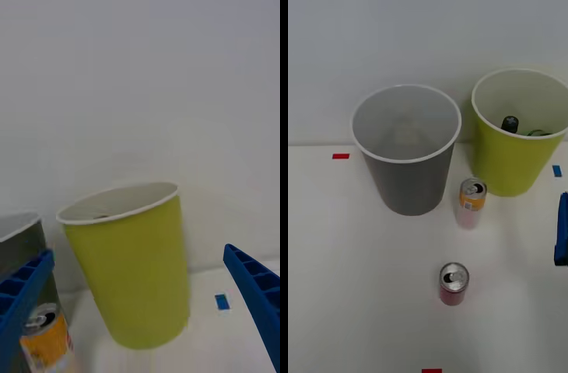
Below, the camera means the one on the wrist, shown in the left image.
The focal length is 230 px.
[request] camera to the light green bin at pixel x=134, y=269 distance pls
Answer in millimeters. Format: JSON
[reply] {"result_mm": 311}
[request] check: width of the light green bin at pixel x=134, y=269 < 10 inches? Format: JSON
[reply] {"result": true}
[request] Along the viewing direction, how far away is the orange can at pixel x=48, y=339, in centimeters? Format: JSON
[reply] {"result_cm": 26.1}
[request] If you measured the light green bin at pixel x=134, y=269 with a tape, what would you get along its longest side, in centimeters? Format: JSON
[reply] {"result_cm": 28.4}
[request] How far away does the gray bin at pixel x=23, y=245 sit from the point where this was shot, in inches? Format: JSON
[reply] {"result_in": 12.9}
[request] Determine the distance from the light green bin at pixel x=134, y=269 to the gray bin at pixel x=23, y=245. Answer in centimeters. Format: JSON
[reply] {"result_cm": 16.4}
